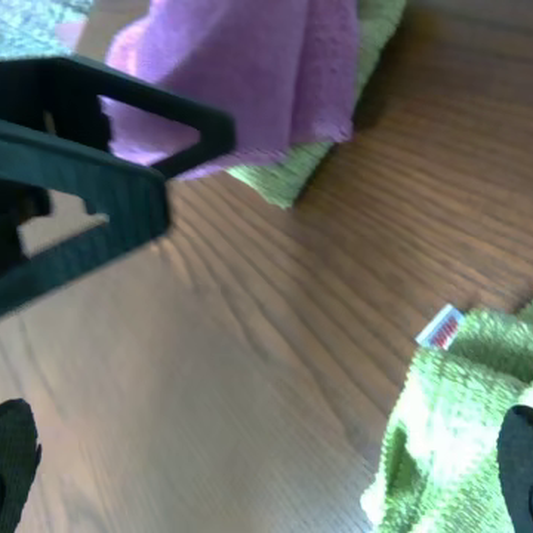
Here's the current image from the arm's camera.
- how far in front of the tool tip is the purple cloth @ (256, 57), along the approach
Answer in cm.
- about 18.3 cm
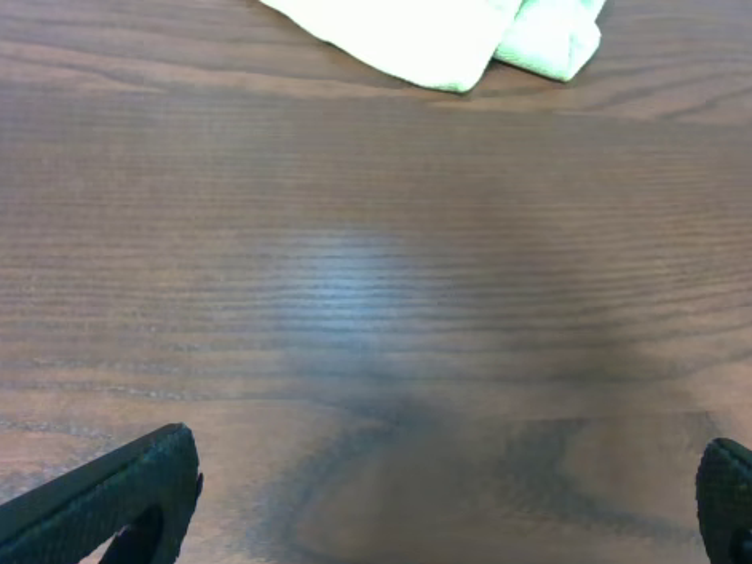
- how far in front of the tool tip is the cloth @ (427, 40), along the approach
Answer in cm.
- about 25.6 cm
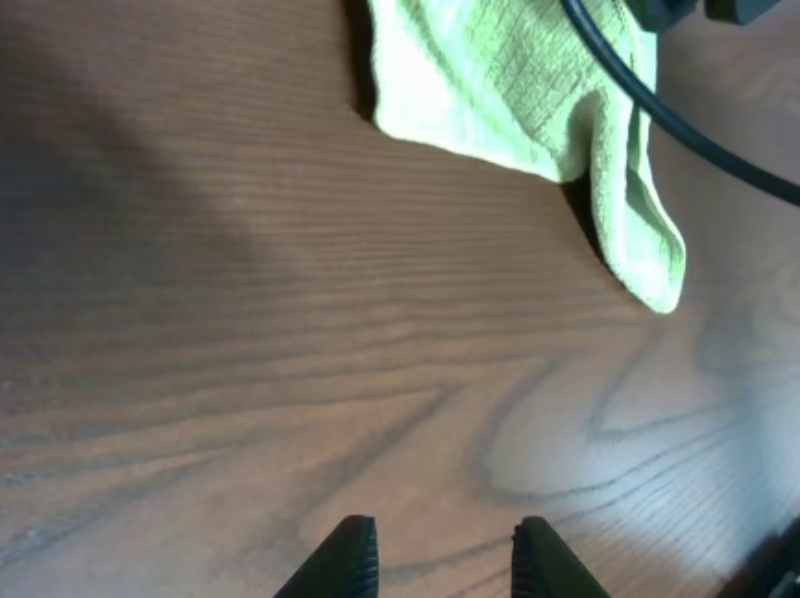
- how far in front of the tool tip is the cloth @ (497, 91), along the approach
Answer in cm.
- about 24.6 cm
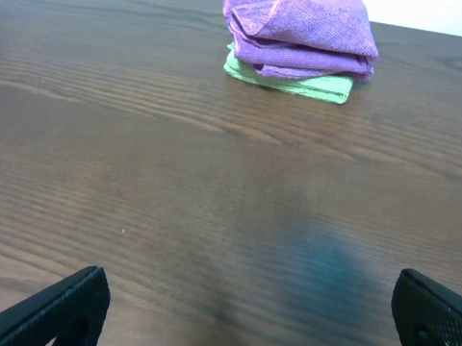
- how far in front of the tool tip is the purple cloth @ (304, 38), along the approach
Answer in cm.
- about 26.0 cm
